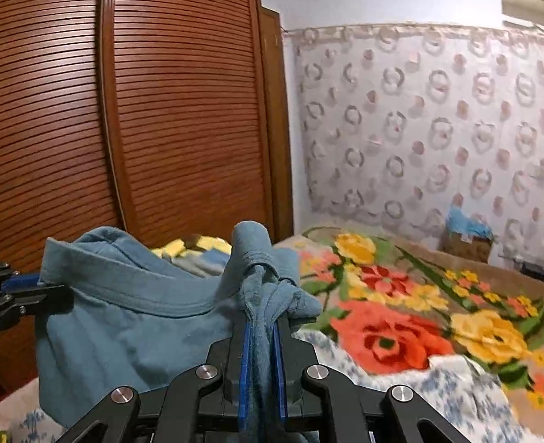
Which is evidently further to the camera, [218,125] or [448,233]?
[448,233]

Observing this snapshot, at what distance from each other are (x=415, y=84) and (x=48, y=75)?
1959 millimetres

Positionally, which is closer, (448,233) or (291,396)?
(291,396)

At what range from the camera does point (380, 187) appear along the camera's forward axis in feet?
6.43

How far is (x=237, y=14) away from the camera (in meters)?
1.00

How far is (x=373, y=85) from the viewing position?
5.756 ft

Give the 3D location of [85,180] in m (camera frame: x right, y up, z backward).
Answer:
(-0.554, 0.140, -0.713)

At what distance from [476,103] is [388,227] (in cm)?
114.3

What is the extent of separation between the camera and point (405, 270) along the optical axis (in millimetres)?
1047

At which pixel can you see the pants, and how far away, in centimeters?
[120, 328], 15.7 centimeters

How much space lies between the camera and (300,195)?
8.040ft

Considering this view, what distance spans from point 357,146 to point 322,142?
0.30 m

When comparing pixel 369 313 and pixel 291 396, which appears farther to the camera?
pixel 369 313

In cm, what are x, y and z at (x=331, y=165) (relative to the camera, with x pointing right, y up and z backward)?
(47.1, 44.2, -217.2)

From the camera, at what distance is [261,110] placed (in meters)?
1.23

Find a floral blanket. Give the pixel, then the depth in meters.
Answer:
(419, 315), 0.787 meters

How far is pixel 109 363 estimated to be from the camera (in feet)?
0.47

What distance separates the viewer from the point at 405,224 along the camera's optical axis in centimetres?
190.2

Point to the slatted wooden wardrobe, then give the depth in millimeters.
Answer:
(107, 123), 716 millimeters

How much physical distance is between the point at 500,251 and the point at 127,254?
2085mm
